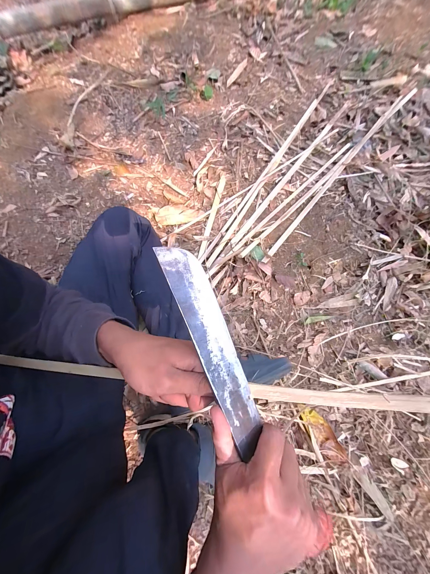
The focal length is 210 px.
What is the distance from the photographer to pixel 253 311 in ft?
1.85

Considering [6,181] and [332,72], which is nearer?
[6,181]

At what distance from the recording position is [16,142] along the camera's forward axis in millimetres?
706

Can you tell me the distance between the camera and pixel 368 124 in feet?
2.39

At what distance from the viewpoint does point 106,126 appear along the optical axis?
0.76 m

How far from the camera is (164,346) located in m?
0.21

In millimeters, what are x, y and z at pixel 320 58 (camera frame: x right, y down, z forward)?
(408, -883, 823)

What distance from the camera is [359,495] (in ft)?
1.47

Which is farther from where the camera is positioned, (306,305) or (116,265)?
(306,305)

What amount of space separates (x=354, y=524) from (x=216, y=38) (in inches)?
63.38

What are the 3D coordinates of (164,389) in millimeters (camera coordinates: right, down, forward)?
(-47, 94, 196)

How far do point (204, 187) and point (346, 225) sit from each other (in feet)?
1.42

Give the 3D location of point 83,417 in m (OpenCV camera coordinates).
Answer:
(-0.211, 0.210, 0.342)

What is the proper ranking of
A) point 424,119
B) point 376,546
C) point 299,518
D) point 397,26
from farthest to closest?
point 397,26, point 424,119, point 376,546, point 299,518

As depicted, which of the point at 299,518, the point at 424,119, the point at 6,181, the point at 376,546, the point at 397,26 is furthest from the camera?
the point at 397,26

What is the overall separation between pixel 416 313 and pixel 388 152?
0.53 meters

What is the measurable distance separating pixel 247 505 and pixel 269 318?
42.0cm

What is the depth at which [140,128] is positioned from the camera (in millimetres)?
746

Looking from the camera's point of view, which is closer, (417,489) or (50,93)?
(417,489)

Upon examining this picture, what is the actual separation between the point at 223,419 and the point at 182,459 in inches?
6.70

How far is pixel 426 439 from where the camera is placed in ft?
1.50

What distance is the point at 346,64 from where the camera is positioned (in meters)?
0.81

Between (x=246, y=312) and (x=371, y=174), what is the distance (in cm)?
58.1
